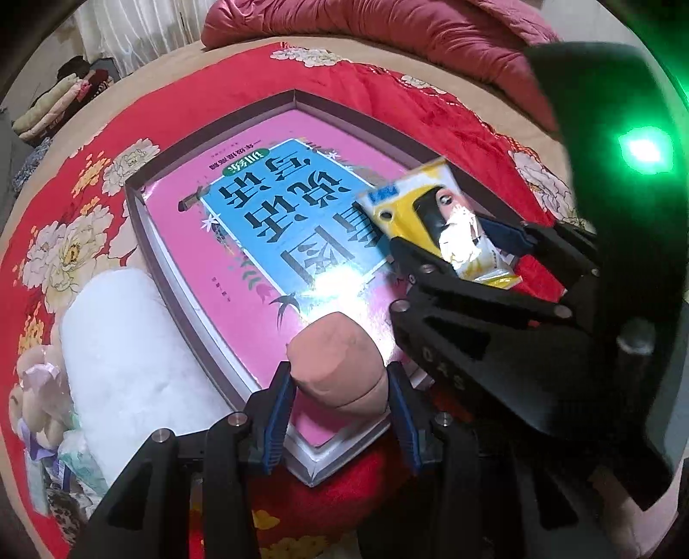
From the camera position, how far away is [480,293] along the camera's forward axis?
0.298ft

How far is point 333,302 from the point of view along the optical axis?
0.16 m

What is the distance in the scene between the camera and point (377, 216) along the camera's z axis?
0.550 ft

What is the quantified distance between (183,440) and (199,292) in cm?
12.0

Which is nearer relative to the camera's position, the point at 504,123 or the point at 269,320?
the point at 269,320

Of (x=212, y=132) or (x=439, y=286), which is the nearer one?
(x=439, y=286)

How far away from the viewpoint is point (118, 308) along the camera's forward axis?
0.316 ft

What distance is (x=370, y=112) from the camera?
0.25 metres

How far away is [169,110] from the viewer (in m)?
0.29

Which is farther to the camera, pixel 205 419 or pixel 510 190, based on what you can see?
pixel 510 190

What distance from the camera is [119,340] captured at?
88 millimetres

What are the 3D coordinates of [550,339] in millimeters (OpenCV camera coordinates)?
(63, 12, 61)

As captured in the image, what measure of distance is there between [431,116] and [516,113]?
235 mm

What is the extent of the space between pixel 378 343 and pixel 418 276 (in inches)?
2.27

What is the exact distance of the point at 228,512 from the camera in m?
0.04

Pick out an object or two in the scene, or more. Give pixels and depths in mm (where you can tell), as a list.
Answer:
- box (142, 215): 182 mm
- small plush toy (39, 387)
- pink book (267, 267): 173 mm
- fluffy white roll (125, 357): 85 mm

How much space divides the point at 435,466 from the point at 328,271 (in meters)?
0.13

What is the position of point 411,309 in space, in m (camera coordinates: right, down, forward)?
(0.025, 0.003, 0.094)
